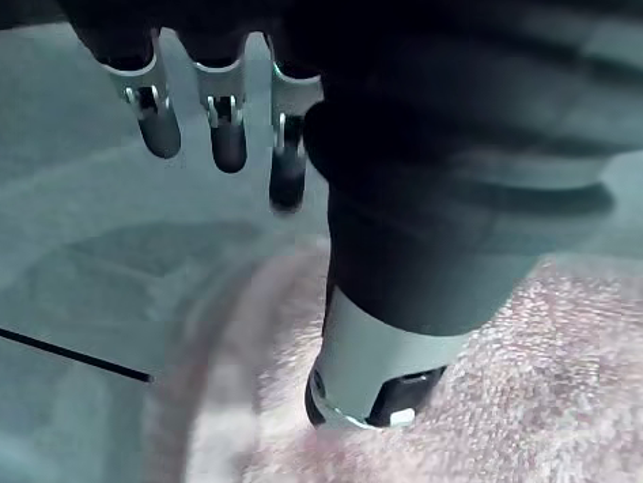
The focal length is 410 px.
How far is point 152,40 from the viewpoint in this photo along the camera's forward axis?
0.112m

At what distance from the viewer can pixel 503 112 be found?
4.9 centimetres

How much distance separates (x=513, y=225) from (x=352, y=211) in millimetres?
24

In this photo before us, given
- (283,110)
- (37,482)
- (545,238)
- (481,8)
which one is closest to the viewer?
(481,8)

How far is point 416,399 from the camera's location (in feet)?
0.379

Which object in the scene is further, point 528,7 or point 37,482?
point 37,482

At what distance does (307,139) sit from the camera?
6.7 cm

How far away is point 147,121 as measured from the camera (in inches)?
6.35

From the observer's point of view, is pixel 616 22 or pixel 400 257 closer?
pixel 616 22

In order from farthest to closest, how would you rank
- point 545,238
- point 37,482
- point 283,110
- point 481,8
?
point 37,482, point 283,110, point 545,238, point 481,8

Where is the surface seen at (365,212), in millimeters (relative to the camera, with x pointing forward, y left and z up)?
(68, -7, 5)

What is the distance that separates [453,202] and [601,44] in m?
0.025

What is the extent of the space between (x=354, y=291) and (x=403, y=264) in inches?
0.77

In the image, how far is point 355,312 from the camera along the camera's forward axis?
94mm

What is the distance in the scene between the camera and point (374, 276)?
0.259 ft

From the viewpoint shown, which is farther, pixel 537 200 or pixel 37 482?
pixel 37 482

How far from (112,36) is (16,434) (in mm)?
252

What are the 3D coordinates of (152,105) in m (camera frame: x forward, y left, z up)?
(0.153, 0.064, 0.052)

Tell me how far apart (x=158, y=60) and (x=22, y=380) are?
0.709 feet

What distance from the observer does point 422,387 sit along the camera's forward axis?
0.361 ft

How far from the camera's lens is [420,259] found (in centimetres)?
7.0

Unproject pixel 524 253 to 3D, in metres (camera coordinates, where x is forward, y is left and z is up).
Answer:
(0.072, -0.035, -0.002)
